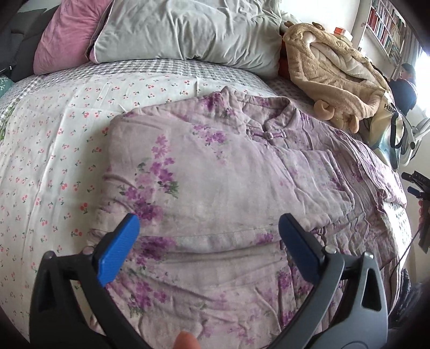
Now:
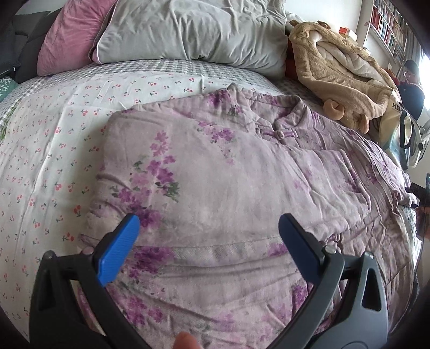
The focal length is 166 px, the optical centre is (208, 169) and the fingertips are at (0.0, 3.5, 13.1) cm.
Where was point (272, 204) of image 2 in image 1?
[259, 200]
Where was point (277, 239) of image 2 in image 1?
[262, 230]
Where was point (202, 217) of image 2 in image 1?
[198, 211]
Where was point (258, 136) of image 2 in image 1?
[248, 137]
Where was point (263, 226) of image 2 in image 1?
[251, 218]
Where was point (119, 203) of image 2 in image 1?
[126, 200]
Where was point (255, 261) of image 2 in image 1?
[244, 249]
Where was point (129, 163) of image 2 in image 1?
[133, 164]
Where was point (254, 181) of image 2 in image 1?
[243, 179]
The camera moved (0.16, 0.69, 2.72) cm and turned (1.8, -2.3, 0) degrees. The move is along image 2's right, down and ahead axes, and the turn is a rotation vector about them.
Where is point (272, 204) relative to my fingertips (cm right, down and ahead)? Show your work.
In image 1: (259, 200)
Lens distortion: small
Corrected for the turn = (259, 200) rotated by (-1.8, 2.3, 0) degrees = (267, 206)
Disparity in x = 267 − 272 = -5 px, too small to triangulate
Depth ≈ 17.0 cm
Right of the camera ≈ 7.0 cm
Down from the camera ≈ 3.9 cm
Offset = (right, down, depth) − fingertips = (7.0, 3.9, 17.0) − (0.0, 3.5, 13.1) = (7.0, 0.4, 3.9) cm
Between the fingers? no
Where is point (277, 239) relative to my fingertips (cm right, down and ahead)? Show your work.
In image 1: (262, 230)
Lens distortion: too large to triangulate
Depth ≈ 14.0 cm
Right of the camera ≈ 6.6 cm
Down from the camera ≈ 6.8 cm
Offset = (right, down, depth) − fingertips = (6.6, 6.8, 14.0) − (0.0, 3.5, 13.1) = (6.6, 3.3, 0.9) cm
Between the fingers? no
